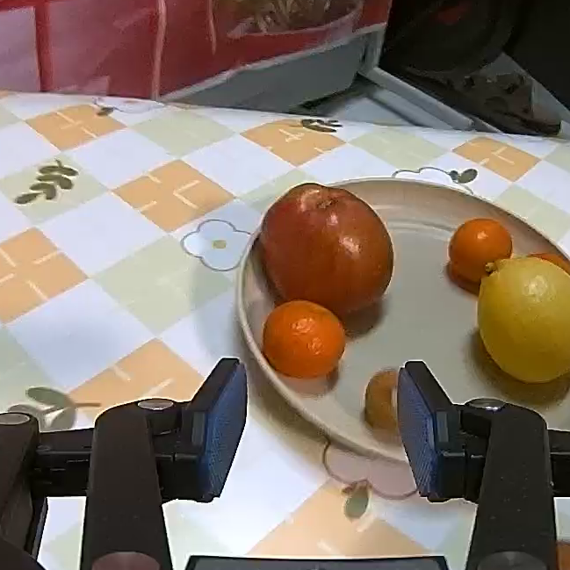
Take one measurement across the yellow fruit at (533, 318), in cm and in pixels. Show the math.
True size ≈ 6.1 cm
Edges: (533, 257), (533, 382)
Size in pixels = 382 - 257 = 125 px
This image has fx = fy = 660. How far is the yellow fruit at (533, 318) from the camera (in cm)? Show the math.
Depth = focal length × true size / size in pixels = 660 × 6.1 / 125 = 32.2 cm
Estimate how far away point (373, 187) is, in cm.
39.3
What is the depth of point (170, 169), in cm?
42.2
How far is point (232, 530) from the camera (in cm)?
24.5
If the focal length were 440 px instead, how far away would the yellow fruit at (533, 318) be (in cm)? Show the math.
Depth = focal length × true size / size in pixels = 440 × 6.1 / 125 = 21.5 cm
